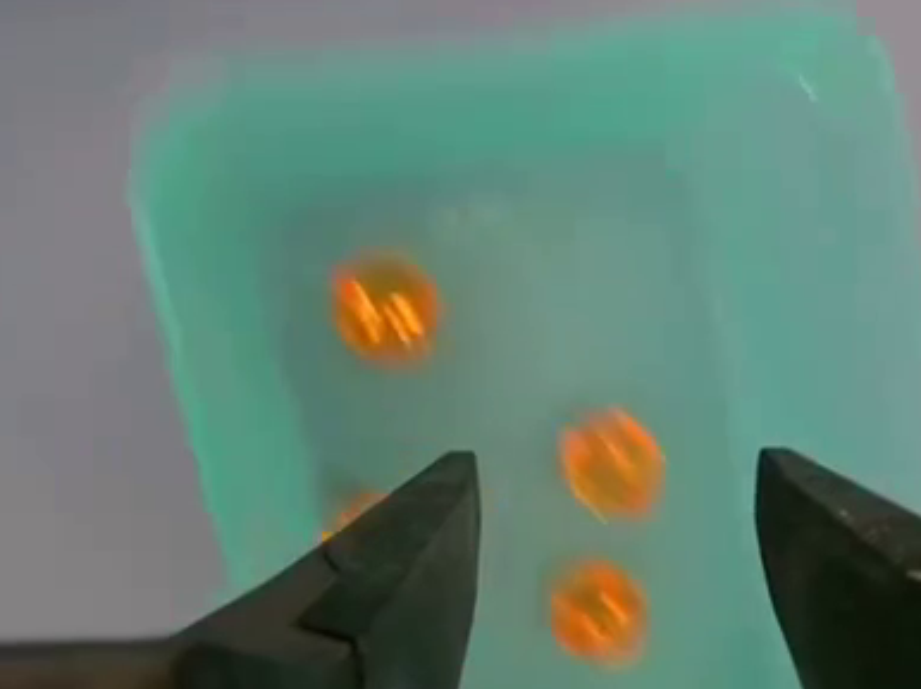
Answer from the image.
* **the teal bin at x=814, y=275 lateral offset from jaws:** 6.0 centimetres right.
* **viewer distance to the teal bin at x=814, y=275:** 20.5 centimetres.
